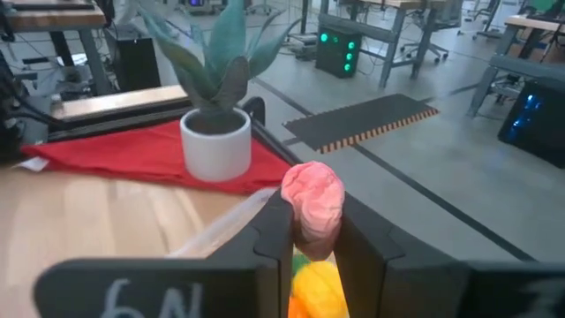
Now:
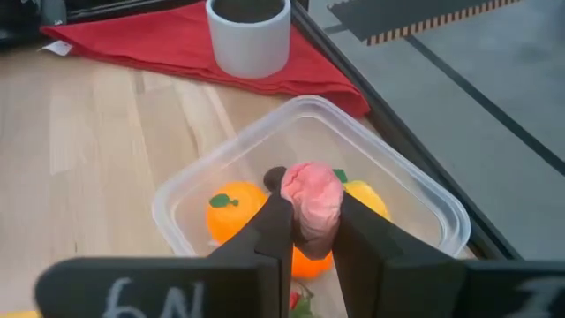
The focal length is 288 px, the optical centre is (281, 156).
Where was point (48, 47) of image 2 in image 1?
[24, 164]
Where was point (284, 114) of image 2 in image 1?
[250, 205]
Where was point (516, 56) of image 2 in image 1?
[444, 156]
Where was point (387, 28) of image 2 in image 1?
[336, 139]
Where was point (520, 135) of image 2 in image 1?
[468, 222]
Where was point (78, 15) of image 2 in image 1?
[59, 135]
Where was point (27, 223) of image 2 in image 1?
out of view
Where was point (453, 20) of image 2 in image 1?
[388, 130]
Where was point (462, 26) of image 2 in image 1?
[396, 135]
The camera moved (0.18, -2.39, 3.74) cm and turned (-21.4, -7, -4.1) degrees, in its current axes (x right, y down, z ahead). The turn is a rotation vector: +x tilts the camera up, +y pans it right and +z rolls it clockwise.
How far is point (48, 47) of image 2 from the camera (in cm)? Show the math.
Match in image 1: (24, 164)
Lens distortion: small
Without the rotation = (24, 164) rotated by (21.4, 7, 4.1) degrees = (70, 40)
Shift in x = 70 - 48 = 22 px
Pixels from centre = 70 - 281 = -211 px
Depth = (focal length · move right - pixels from centre · move ahead) / shift = (288 · 0.18 - (-211) · 3.74) / 22 = (51.84 - (-789.14)) / 22 = 840.98 / 22 = 38.2 cm
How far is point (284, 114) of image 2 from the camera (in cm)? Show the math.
Match in image 1: (250, 205)
Lens distortion: small
Without the rotation = (250, 205) rotated by (21.4, 7, 4.1) degrees = (286, 95)
Shift in y = 95 - 114 = -19 px
Pixels from centre = 95 - 156 = -61 px
Depth = (focal length · move down - pixels from centre · move ahead) / shift = (288 · (-2.39) - (-61) · 3.74) / (-19) = (-688.32 - (-228.14)) / (-19) = -460.18 / (-19) = 24.2 cm
